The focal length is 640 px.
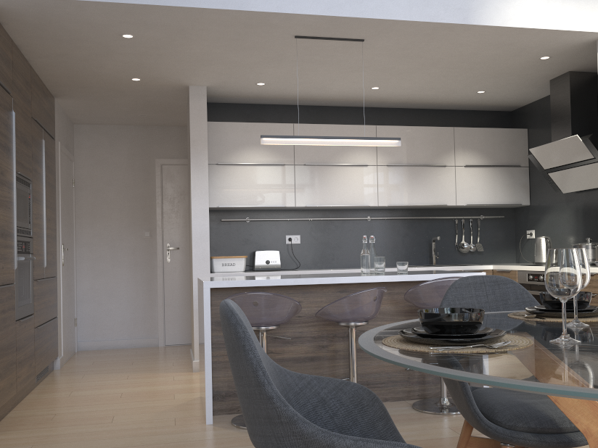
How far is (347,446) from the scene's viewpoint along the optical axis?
118cm

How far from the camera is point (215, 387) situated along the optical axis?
4.03 metres

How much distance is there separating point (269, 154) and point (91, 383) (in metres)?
2.55

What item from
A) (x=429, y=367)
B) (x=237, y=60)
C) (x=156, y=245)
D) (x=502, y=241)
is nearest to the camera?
(x=429, y=367)

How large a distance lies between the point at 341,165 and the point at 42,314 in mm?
2969

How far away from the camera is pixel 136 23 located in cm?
418

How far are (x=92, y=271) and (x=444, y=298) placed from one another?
548cm

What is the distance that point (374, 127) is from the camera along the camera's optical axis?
6.30 meters

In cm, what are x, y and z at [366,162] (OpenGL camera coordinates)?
(66, 60, -627)

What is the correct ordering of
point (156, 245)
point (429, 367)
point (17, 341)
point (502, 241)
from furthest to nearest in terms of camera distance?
1. point (156, 245)
2. point (502, 241)
3. point (17, 341)
4. point (429, 367)

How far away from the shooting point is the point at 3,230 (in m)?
4.09

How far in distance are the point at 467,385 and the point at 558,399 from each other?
46 cm

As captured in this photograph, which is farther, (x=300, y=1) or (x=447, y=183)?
(x=447, y=183)

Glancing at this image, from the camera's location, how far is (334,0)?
13.4 feet

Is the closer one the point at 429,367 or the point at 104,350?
the point at 429,367

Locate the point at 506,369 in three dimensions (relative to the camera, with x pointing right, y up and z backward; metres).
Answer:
(0.38, -0.27, -1.17)

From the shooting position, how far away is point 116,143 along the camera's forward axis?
23.9 feet

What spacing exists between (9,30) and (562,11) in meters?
3.70

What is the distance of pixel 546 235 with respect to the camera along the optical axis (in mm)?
6304

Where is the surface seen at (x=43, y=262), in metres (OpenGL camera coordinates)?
(-2.09, -0.32, -5.31)

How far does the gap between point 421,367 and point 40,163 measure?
15.6 feet

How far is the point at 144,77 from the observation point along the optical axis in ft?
17.8

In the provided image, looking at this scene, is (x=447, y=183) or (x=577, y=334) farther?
(x=447, y=183)
